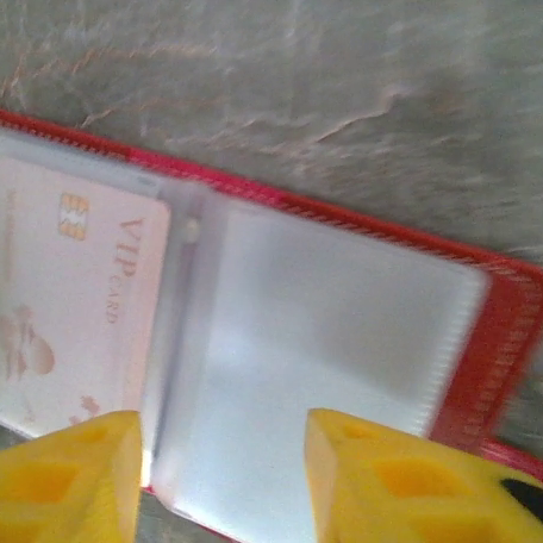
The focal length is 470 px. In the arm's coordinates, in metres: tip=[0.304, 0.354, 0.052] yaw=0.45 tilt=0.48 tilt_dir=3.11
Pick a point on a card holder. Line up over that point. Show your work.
Card holder: at (297, 301)
Where the gripper would land: (271, 369)
Error right in the picture ≈ 0.006 m
Error up in the picture ≈ 0.018 m
Picture right, in the arm's axes = (cos(yaw), sin(yaw)) = (cos(0.45), sin(0.45)) = (0.900, 0.435)
Picture up, in the arm's axes = (-sin(yaw), cos(yaw)) = (-0.435, 0.900)
Move = error right · picture right + error up · picture up = 0.006 · (0.900, 0.435) + 0.018 · (-0.435, 0.900) = (-0.002, 0.019) m
Goal = tip + move = (0.304, 0.354) + (-0.002, 0.019) = (0.302, 0.373) m
Length of the move = √((-0.002)² + 0.019²) = 0.019 m
Already lined up (within 0.02 m)? 0.019 < 0.02, so yes
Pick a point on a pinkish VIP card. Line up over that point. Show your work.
Pinkish VIP card: at (72, 247)
Where the gripper would land: (271, 369)
Error right in the picture ≈ -0.058 m
Error up in the picture ≈ 0.028 m
Picture right, in the arm's axes = (cos(yaw), sin(yaw)) = (cos(0.45), sin(0.45)) = (0.900, 0.435)
Picture up, in the arm's axes = (-sin(yaw), cos(yaw)) = (-0.435, 0.900)
Move = error right · picture right + error up · picture up = -0.058 · (0.900, 0.435) + 0.028 · (-0.435, 0.900) = (-0.064, 0.000) m
Goal = tip + move = (0.304, 0.354) + (-0.064, 0.000) = (0.240, 0.354) m
Length of the move = √((-0.064)² + 0.000²) = 0.064 m
Already lined up (within 0.02 m)? 0.064 ≥ 0.02, so no
